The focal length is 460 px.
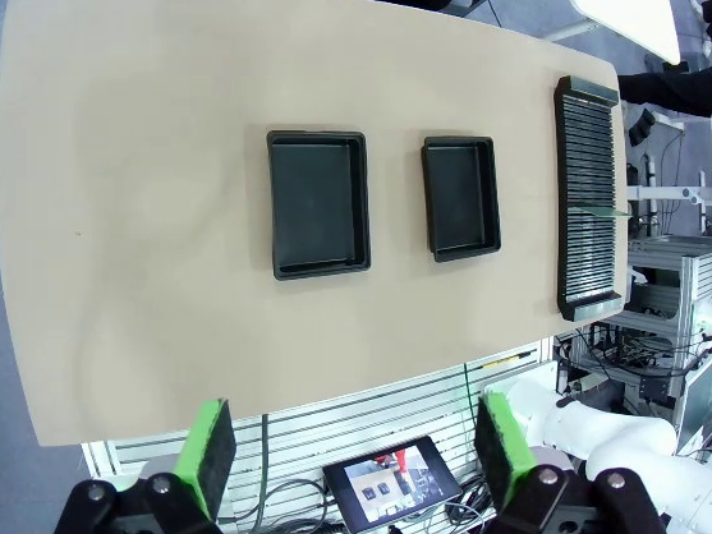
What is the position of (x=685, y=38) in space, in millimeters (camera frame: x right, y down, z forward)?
(2700, -1861, 2730)

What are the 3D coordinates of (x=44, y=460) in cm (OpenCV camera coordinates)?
(-105.5, 65.7, 120.7)

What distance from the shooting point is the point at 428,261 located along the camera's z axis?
71.7 centimetres

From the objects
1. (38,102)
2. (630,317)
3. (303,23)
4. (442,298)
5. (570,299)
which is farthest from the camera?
(630,317)

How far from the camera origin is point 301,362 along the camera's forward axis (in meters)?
0.64

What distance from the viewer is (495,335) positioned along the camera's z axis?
798 millimetres

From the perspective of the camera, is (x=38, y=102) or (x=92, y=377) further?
(x=92, y=377)

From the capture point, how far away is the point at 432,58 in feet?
2.23

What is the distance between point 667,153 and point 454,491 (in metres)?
2.92

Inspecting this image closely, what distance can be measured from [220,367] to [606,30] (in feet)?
9.35

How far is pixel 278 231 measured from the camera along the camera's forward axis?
1.890ft

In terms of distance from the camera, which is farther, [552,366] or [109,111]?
[552,366]

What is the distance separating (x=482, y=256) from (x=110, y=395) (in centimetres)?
61.4

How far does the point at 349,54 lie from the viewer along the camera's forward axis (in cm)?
61.9

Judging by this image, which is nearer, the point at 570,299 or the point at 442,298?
the point at 442,298

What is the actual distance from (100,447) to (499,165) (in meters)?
0.83

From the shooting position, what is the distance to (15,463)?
1158 millimetres

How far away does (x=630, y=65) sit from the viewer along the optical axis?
237.7cm

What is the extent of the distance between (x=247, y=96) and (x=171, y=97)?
99 mm

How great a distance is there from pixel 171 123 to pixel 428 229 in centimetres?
40.0

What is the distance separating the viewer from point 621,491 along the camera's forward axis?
0.282ft

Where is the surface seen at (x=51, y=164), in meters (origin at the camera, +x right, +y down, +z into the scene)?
(-0.369, -0.124, 0.464)

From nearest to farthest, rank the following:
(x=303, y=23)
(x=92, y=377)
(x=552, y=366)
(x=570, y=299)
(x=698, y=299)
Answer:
(x=92, y=377) < (x=303, y=23) < (x=570, y=299) < (x=552, y=366) < (x=698, y=299)
